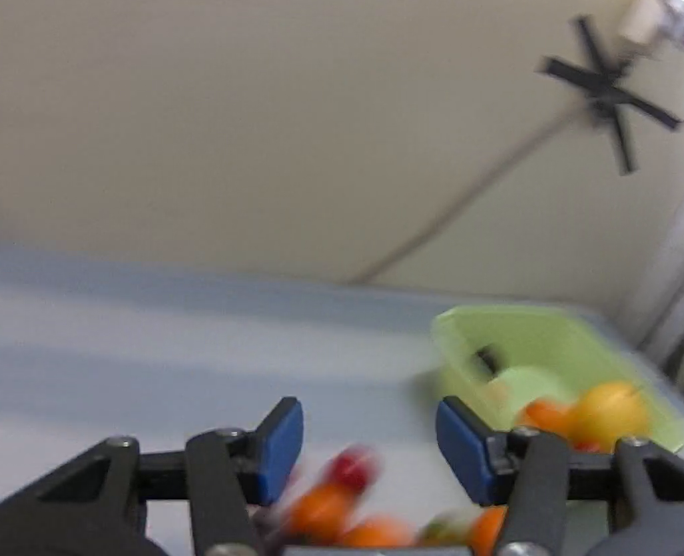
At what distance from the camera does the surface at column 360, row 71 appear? ~13.6 inches
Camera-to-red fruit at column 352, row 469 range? ~9.4 inches
